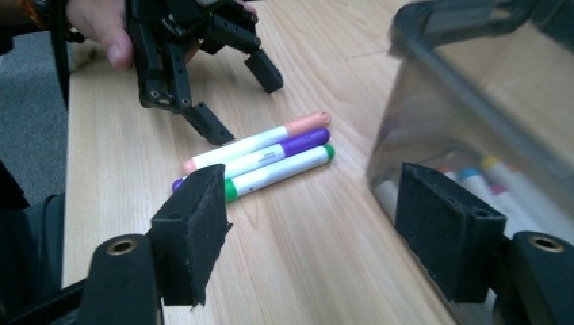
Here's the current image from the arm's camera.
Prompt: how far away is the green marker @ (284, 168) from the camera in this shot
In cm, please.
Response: 23 centimetres, roughly.

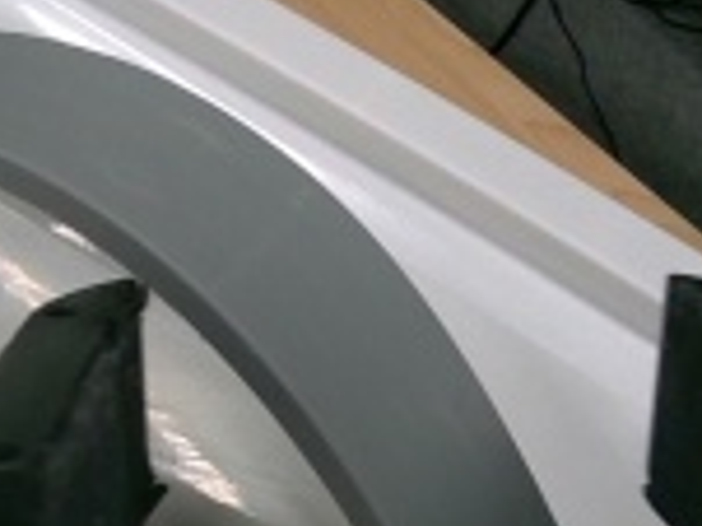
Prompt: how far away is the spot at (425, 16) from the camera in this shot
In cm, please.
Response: 41 centimetres, roughly.

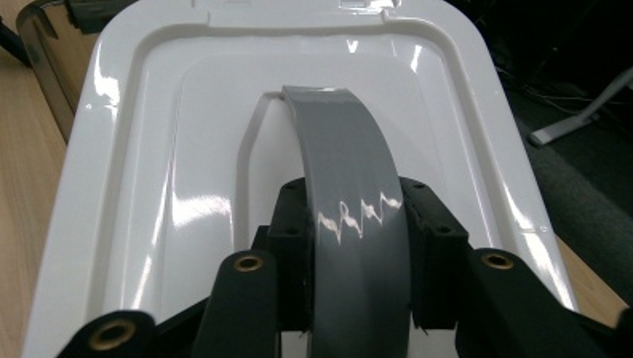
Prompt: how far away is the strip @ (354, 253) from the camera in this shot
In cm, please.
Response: 8 centimetres, roughly.

